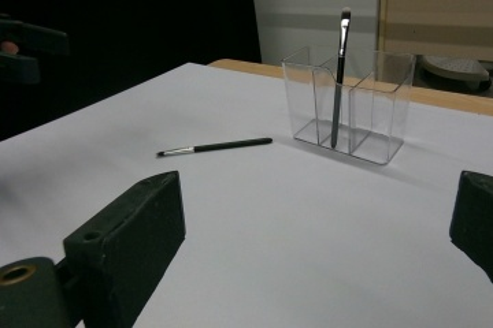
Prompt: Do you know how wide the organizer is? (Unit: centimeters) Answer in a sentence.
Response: The span of the organizer from edge to edge is 13.0 cm.

